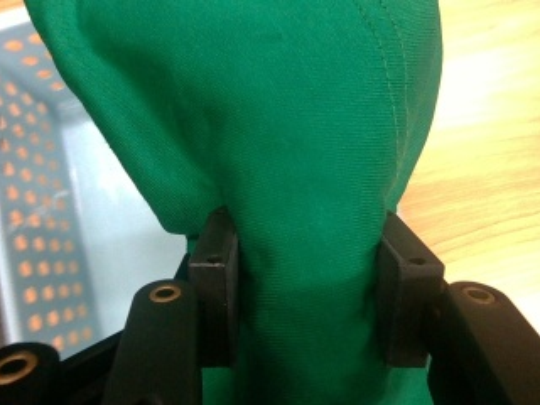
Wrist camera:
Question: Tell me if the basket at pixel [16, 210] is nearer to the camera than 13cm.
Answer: no

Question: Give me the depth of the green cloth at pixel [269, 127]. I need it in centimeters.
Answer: Depth: 7.5cm.

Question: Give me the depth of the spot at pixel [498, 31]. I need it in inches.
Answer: Around 12.1in.

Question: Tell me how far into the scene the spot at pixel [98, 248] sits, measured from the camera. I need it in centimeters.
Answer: Its depth is about 26.8cm.

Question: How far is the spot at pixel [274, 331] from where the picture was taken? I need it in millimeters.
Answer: 82mm, roughly.

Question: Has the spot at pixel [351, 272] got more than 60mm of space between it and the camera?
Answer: yes

